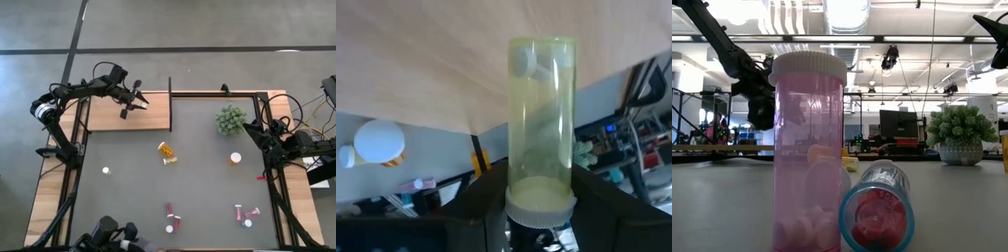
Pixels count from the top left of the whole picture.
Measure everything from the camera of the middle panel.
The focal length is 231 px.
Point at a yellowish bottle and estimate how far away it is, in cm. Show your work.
Position in the image: (542, 121)
Opposite edges: (541, 38), (541, 228)
Size in the image = 228 - 38 = 190 px
Physical size ≈ 6.3 cm
Depth = focal length · physical size / size in the image = 231 · 6.3 / 190 = 7.7 cm
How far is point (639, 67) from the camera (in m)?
0.334
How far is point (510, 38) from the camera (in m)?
0.110
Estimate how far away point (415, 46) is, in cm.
9.5
